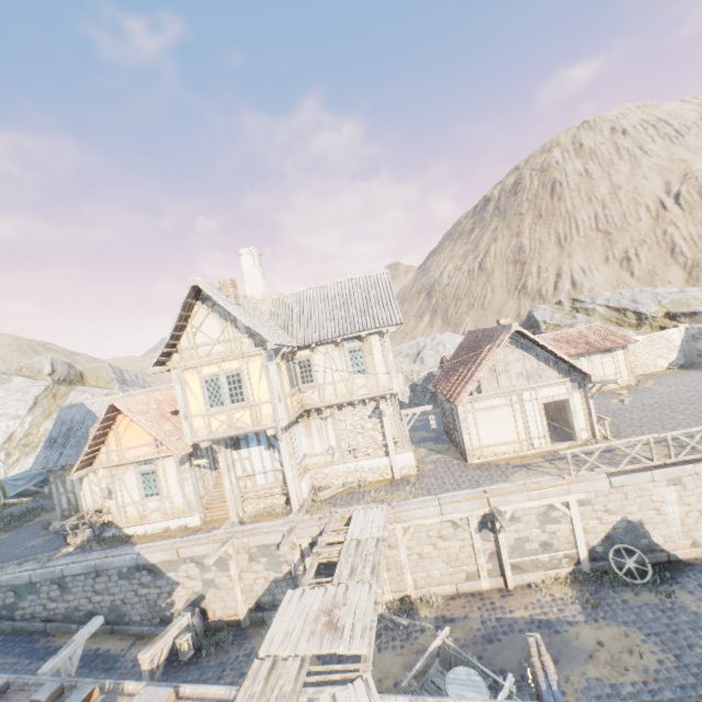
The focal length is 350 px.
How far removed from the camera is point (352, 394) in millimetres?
16406

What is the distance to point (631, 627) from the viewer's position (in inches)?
405

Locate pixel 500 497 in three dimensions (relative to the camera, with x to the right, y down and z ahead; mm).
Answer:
(5469, 5348, 12820)

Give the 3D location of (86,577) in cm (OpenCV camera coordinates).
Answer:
(-1072, 917, 1421)

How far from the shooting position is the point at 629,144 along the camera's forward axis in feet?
226

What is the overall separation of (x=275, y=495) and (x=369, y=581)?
24.7ft

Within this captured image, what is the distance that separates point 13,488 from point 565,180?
90.4 m

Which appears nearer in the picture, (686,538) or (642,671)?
(642,671)

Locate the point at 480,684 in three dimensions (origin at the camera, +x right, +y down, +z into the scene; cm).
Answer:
(287, 738, 776)

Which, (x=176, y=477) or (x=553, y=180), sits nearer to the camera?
(x=176, y=477)

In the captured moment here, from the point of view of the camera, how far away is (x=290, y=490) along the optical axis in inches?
576

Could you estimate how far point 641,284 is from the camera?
46.7 metres

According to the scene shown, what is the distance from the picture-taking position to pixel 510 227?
74312 mm

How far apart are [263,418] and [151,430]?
5280 mm

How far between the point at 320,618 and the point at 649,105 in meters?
111

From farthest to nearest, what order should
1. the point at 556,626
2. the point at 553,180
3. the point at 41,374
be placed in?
the point at 553,180
the point at 41,374
the point at 556,626

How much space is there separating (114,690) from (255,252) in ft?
52.5

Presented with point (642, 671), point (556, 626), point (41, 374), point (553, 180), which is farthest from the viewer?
point (553, 180)

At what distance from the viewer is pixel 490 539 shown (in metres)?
13.0

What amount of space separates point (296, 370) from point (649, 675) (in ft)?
48.1

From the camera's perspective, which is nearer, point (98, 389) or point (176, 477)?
point (176, 477)

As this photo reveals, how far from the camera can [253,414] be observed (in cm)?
1359

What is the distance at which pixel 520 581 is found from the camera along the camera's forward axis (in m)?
12.8
